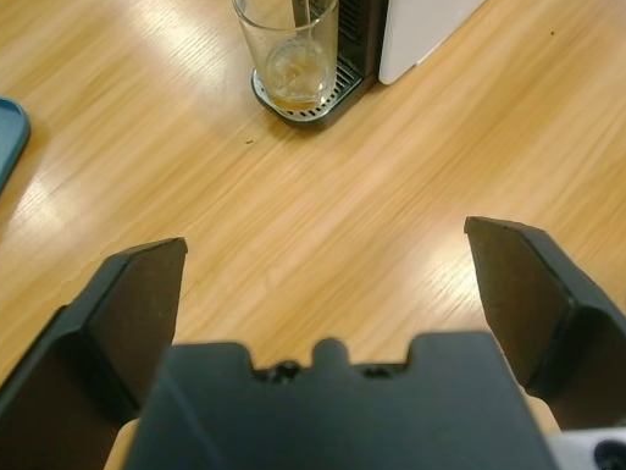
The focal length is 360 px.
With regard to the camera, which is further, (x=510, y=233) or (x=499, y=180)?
(x=499, y=180)

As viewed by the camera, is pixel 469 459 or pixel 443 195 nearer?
pixel 469 459

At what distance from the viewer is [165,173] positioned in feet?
1.120

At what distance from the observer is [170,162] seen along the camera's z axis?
34.5 centimetres

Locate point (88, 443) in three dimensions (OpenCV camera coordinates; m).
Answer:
(-0.047, 0.044, 0.074)

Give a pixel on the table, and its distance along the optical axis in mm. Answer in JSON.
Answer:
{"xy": [327, 230], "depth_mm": 314}

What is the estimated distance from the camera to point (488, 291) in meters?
0.102

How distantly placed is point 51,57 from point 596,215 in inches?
21.45

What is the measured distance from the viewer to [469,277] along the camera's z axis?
0.962 ft

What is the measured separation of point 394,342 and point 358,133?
0.626 ft

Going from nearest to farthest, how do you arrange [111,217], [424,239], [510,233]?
[510,233] < [424,239] < [111,217]

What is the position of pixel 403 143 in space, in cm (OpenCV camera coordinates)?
(8.3, -8.3, 33.7)

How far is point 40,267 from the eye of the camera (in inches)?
12.55

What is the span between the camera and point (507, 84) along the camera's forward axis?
350mm

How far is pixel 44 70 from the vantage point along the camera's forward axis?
0.389 metres

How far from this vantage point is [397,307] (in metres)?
0.289

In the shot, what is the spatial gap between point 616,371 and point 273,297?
25.2 centimetres

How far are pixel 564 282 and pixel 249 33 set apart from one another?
10.14 inches
